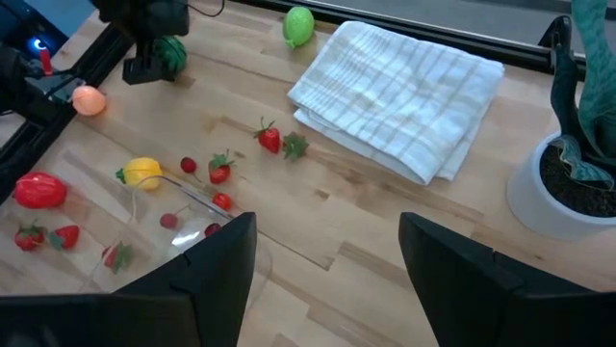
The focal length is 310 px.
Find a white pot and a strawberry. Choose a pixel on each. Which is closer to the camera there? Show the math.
White pot: at (542, 213), depth ≈ 30.8 cm
Strawberry: at (218, 165), depth ≈ 44.0 cm
Depths: 30.8 < 44.0
Closer to the camera: white pot
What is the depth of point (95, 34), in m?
0.672
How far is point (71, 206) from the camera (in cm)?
50.7
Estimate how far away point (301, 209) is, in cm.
41.5
